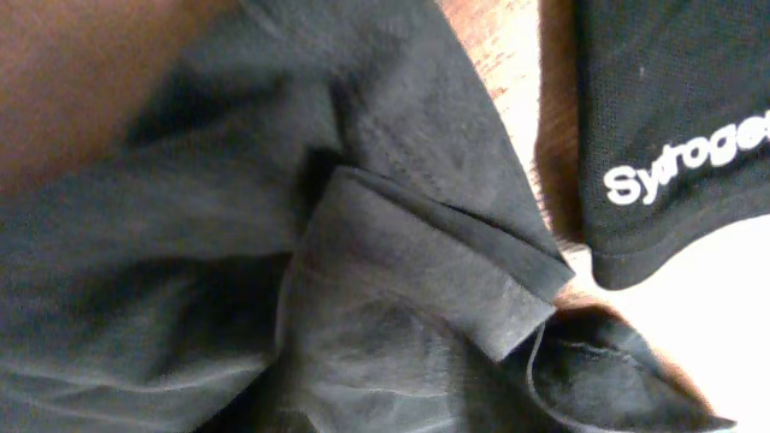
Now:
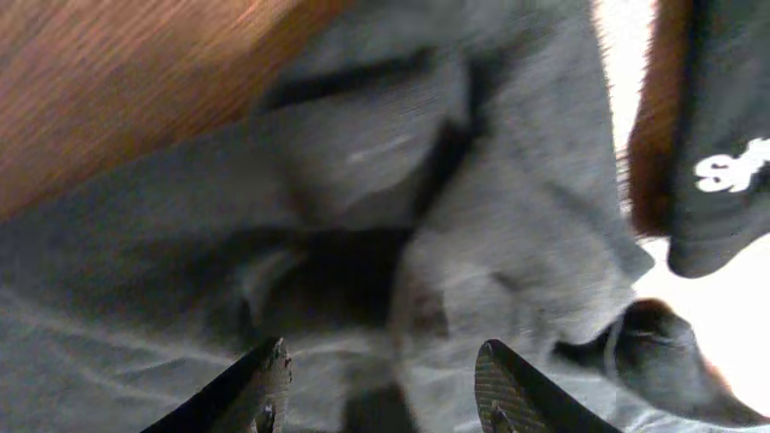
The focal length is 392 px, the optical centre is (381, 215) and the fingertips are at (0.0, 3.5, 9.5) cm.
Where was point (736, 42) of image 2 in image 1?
[624, 50]
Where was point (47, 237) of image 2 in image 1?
out of view
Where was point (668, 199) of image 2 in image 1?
[580, 211]
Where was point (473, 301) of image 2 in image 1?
[375, 323]
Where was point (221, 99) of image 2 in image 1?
[97, 130]
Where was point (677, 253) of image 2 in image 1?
[598, 265]
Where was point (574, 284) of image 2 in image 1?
[463, 306]
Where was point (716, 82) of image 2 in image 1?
[609, 92]
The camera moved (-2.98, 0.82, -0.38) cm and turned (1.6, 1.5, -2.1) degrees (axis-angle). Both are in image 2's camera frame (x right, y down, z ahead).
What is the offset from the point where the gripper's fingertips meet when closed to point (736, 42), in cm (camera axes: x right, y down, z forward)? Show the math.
Match in image 1: (624, 50)
Lens distortion: small
Corrected for the turn = (624, 50) rotated by (-1.6, -1.5, 2.1) degrees = (613, 74)
Parallax in x = 613 - 736 = -123 px
Pixels from centre = 613 - 381 = 232 px
Depth = (focal length × move right - pixels from centre × move ahead) / parallax = (392 × (-2.98) - 232 × (-0.38)) / (-123) = (-1168.16 - (-88.16)) / (-123) = -1080 / (-123) = 8.8 cm
Right of the camera = (x - centre x) × depth / focal length = (736 - 381) × 8.8 / 392 = 8.0 cm
Down from the camera = (y - centre y) × depth / focal length = (42 - 215) × 8.8 / 392 = -3.9 cm
From the fingertips = (right, down, depth) - fingertips = (8.0, -3.9, 8.8) - (0.0, 3.5, 9.5) = (8.0, -7.4, -0.7) cm
Between the fingers? no
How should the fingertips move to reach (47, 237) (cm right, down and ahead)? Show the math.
Match in image 1: out of view, so can't triangulate
Depth ≈ 9.4 cm
Right of the camera = (x - centre x) × depth / focal length = (47 - 381) × 9.4 / 392 = -8.0 cm
Down from the camera = (y - centre y) × depth / focal length = (237 - 215) × 9.4 / 392 = 0.5 cm
From the fingertips = (right, down, depth) - fingertips = (-8.0, 0.5, 9.4) - (0.0, 3.5, 9.5) = (-8.0, -3.0, -0.1) cm
Between the fingers? no
